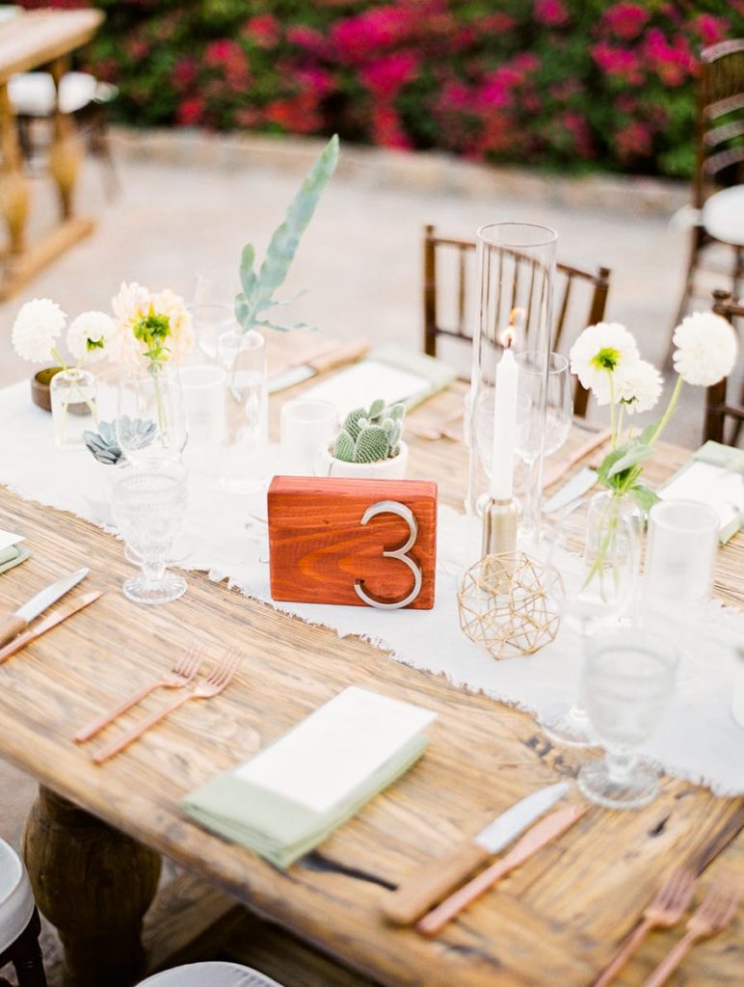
The wooden table number block is approximately 0.5 feet in width.
Measured from the camera, the sage green napkin at (320, 786) is 4.9 feet away.
